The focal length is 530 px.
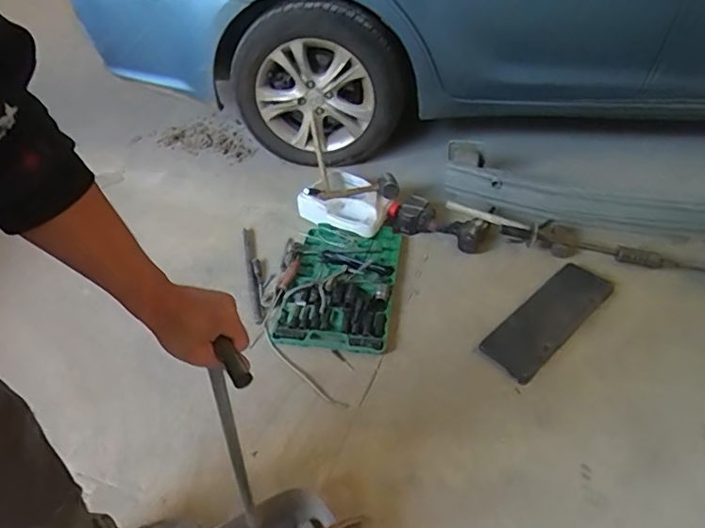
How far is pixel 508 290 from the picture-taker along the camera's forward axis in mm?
1450

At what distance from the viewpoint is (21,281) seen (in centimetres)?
137.3

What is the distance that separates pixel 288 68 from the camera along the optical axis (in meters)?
1.724

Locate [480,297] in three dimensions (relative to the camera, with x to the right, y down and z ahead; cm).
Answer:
(35.5, 9.3, 146.0)

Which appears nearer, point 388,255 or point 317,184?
point 388,255

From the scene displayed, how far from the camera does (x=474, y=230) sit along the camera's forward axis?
159.2cm

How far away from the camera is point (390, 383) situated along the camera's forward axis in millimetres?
1270

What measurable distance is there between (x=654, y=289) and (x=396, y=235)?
2.348 feet

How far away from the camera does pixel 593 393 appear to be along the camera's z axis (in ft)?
3.973

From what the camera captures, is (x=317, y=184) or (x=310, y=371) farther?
(x=317, y=184)

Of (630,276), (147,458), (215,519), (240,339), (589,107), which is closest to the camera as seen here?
(240,339)

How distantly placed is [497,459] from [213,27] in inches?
60.06

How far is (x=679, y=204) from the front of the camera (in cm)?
143.3

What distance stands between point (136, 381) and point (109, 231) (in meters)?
0.916

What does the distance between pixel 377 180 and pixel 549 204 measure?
52.8 centimetres

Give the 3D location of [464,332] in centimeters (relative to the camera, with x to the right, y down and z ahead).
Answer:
(29.5, 18.0, 138.6)

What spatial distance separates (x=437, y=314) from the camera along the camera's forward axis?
1.452 m

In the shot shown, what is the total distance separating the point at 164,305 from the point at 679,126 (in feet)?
5.393

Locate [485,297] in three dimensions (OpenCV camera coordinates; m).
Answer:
(0.368, 0.093, 1.459)

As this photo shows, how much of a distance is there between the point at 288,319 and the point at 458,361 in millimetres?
459

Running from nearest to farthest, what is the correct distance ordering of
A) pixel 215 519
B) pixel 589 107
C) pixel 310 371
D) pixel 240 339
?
pixel 240 339
pixel 215 519
pixel 310 371
pixel 589 107

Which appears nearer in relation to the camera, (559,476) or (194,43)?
(559,476)

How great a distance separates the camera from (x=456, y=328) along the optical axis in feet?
4.602
